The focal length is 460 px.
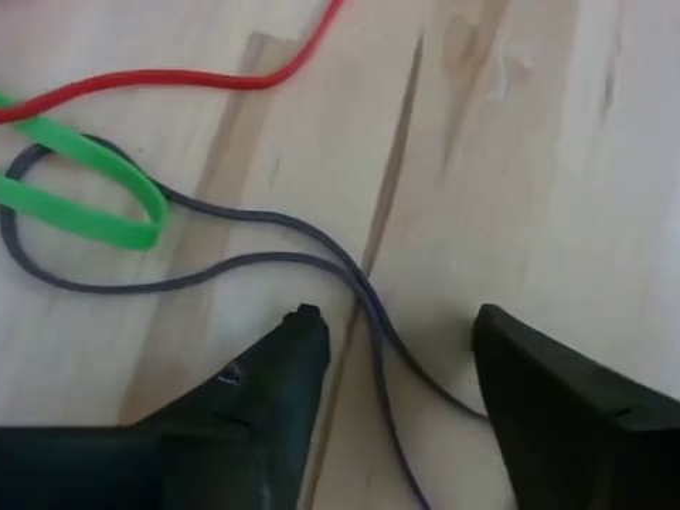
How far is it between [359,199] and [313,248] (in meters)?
0.02

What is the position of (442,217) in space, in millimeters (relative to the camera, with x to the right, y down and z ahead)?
(26, -9, 114)

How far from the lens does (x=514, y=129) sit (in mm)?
118

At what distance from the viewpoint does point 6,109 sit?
0.11 meters

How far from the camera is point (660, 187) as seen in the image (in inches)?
4.63

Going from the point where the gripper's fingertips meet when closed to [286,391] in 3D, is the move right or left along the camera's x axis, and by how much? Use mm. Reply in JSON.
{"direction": "left", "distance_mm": 24}

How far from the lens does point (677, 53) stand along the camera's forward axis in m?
0.12

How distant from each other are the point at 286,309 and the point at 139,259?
3.6cm

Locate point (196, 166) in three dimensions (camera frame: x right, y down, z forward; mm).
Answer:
(-35, -21, 113)

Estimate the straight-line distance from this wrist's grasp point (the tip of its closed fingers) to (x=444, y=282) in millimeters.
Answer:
15

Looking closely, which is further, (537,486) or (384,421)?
(384,421)

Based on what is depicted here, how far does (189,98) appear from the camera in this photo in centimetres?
11.5

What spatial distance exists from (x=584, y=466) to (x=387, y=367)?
5.1 cm

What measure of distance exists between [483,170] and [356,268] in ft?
0.14

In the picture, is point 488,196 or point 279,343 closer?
point 279,343

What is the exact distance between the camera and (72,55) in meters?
0.12

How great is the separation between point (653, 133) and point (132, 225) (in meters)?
0.14

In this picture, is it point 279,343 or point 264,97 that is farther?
point 264,97

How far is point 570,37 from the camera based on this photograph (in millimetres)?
123

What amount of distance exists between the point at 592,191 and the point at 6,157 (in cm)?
14.5

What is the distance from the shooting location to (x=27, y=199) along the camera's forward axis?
108 mm

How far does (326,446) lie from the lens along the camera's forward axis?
0.11m

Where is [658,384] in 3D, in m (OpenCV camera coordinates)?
(0.079, 0.032, 0.110)

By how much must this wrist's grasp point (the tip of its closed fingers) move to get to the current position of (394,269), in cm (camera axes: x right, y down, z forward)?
(-0.3, -1.4, 0.3)

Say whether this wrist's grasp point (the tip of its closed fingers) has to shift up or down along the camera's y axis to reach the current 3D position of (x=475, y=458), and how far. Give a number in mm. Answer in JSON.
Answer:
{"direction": "down", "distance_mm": 30}
